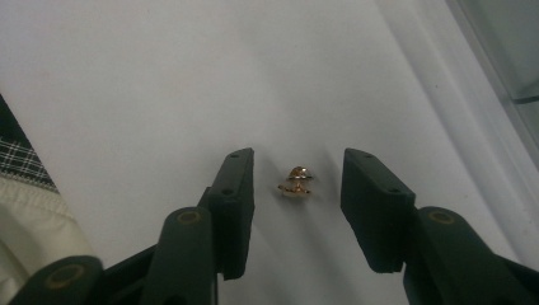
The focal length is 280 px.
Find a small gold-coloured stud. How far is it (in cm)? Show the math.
Location: (298, 179)
Edges: (295, 168), (295, 196)
Size in pixels = 196 - 168 = 28 px
True size ~ 1.1 cm
Distance = focal length * true size / size in pixels = 280 * 1.1 / 28 = 11.0 cm
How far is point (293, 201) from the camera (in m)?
0.113
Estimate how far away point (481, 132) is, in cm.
11.5
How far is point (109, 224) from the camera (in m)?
0.110
